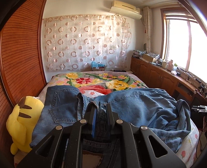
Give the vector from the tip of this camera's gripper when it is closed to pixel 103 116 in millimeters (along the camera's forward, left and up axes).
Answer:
(-22, -4, -8)

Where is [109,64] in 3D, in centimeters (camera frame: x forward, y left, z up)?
(198.0, -21.0, 55.8)

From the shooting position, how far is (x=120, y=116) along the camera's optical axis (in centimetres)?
24.9

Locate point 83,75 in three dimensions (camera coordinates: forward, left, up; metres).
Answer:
(1.189, 0.273, 0.164)

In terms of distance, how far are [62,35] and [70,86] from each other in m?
1.777

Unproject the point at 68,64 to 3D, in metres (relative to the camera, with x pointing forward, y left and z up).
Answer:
(1.771, 0.798, 0.531)

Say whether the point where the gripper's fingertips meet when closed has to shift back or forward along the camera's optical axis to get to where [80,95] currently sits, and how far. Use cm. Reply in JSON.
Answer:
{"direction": "forward", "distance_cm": 13.1}

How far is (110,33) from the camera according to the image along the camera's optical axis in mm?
1597

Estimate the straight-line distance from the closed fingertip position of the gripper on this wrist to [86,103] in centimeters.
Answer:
13.3

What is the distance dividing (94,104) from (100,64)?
1871 mm

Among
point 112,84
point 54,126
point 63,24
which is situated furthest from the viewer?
point 63,24

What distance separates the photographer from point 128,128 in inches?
2.44

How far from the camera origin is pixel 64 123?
179mm

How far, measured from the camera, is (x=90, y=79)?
110.4cm

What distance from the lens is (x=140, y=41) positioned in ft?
5.882

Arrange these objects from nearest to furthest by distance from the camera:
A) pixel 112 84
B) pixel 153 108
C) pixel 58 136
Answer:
pixel 58 136 < pixel 153 108 < pixel 112 84

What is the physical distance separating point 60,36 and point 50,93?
1.791m

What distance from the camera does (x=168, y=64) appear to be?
3.853 ft

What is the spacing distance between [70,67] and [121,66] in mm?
1309

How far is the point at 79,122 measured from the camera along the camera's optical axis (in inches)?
2.75

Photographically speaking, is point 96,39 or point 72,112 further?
point 96,39

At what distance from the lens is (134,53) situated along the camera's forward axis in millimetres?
1892

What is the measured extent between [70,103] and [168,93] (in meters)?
1.487

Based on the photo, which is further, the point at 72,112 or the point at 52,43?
the point at 52,43

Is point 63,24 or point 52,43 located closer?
point 63,24

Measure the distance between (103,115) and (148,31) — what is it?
226.4 centimetres

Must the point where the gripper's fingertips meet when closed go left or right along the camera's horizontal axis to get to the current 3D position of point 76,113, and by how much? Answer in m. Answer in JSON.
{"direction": "left", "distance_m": 0.073}
